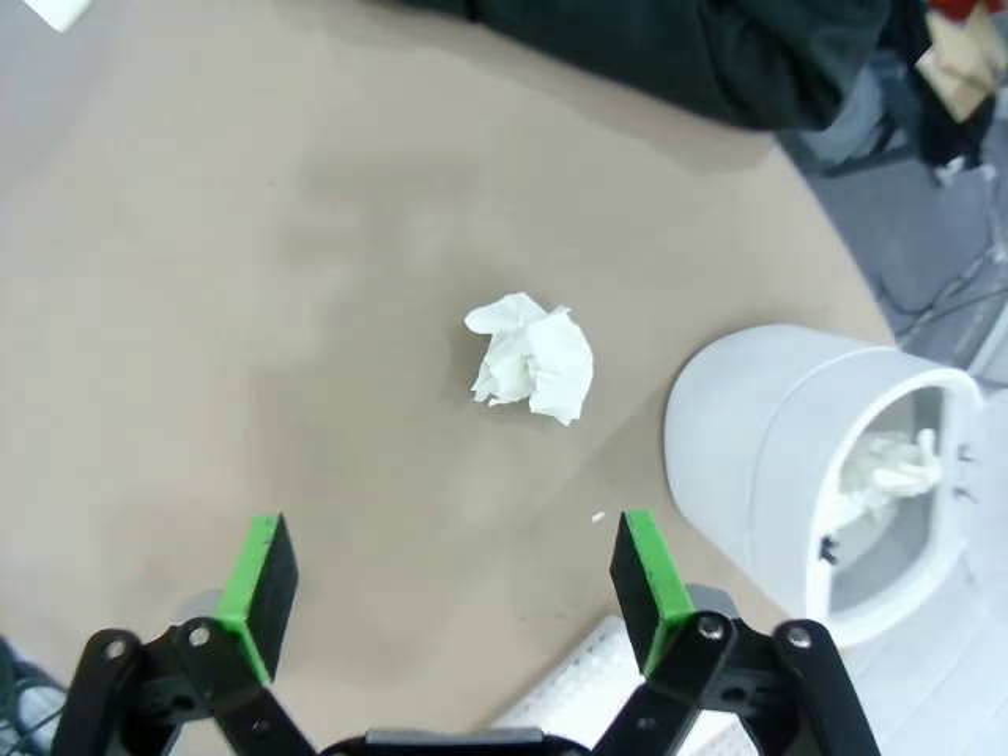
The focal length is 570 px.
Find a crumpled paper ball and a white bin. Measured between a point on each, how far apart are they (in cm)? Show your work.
Crumpled paper ball: pixel (534, 359), depth ≈ 27.0 cm
White bin: pixel (770, 455), depth ≈ 22.7 cm
Difference in the image plane ≈ 10.9 cm
Depth difference = 27.0 − 22.7 = 4.3 cm
Distance = √(difference in the image plane² + depth difference²) = √(10.9² + 4.3²) = 11.7 cm
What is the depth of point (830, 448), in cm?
19.4
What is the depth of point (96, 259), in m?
0.236
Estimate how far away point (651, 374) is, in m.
0.313
